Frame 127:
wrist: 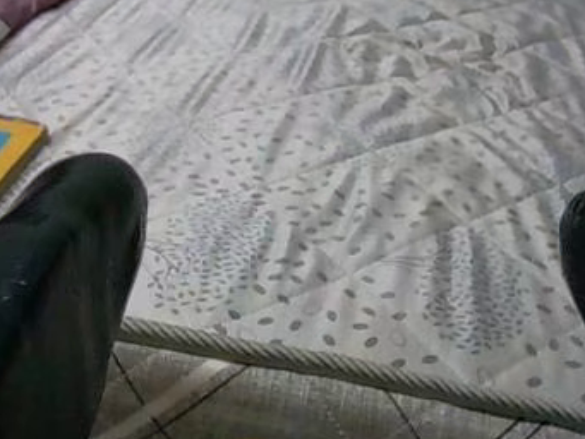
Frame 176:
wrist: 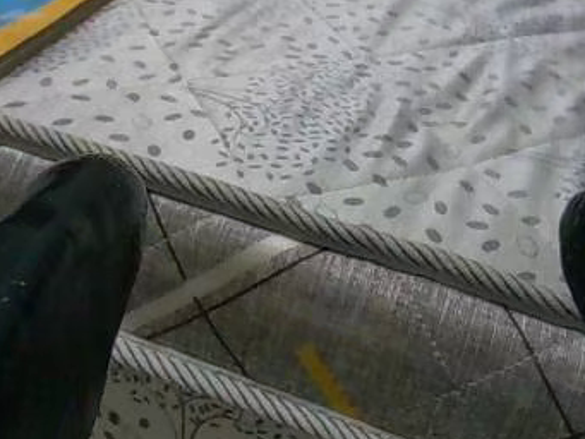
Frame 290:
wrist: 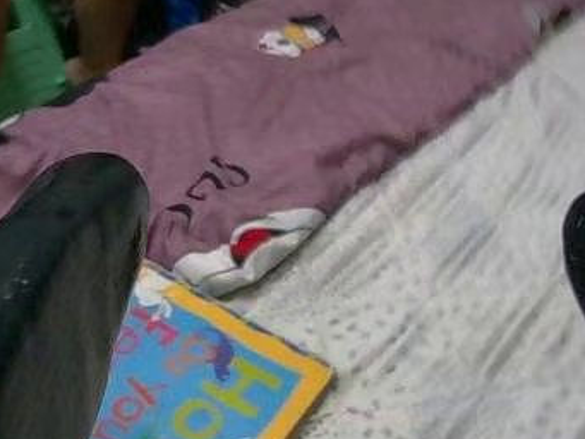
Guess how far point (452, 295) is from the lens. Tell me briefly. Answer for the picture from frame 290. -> Around 22.8 in.
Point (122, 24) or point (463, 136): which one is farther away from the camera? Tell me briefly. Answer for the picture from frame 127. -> Point (122, 24) is farther.
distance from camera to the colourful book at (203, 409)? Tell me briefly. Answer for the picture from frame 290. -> Approximately 19.3 in.
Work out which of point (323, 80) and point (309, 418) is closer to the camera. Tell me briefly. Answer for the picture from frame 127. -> Point (309, 418) is closer to the camera.
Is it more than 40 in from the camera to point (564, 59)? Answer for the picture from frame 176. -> No
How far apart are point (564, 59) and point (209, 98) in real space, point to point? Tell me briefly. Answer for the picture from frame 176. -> Estimated: 8.5 in.
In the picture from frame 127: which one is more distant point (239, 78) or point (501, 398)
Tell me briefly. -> Point (239, 78) is the more distant one.
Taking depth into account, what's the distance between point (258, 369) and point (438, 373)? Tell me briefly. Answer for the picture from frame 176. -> I'd say 2.8 in.
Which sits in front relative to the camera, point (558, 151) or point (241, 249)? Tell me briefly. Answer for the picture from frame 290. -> Point (241, 249), by the look of it.
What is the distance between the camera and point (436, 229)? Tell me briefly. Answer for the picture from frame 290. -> Maybe 25.5 in.
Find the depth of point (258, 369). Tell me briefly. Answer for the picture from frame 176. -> 11.2 in from the camera.
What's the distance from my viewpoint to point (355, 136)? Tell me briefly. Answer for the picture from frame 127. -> I'd say 21.6 in.
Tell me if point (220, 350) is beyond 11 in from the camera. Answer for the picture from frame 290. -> Yes
